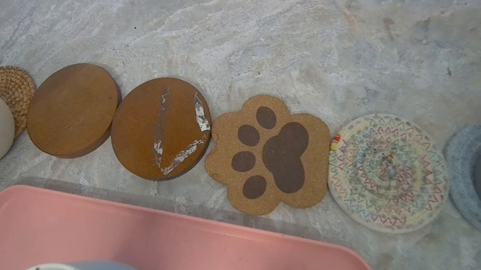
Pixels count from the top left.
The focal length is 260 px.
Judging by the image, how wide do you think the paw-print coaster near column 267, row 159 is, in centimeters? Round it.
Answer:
12
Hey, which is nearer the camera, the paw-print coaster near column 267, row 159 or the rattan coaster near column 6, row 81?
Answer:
paw-print coaster
